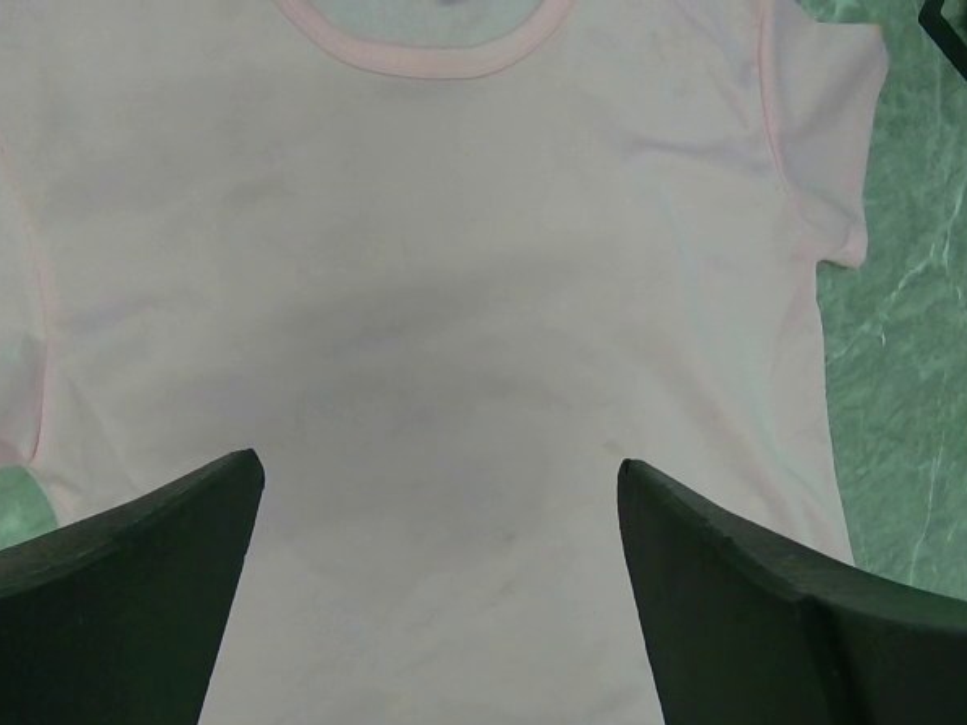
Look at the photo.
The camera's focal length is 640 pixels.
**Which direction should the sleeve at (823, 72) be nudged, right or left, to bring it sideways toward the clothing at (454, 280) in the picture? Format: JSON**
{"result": "left"}

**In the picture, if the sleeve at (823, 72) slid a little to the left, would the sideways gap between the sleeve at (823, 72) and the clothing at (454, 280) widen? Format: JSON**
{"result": "no"}

